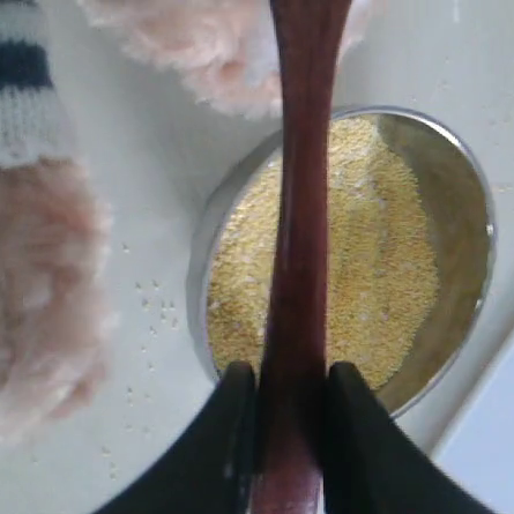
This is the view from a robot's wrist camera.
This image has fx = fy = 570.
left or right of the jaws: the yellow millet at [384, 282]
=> Right
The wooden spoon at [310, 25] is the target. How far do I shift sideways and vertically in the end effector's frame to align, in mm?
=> Right by 4mm; up by 74mm
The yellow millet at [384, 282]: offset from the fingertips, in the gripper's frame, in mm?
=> Right by 44mm; down by 33mm; forward by 141mm
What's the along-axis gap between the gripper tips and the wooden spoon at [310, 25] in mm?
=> 8mm
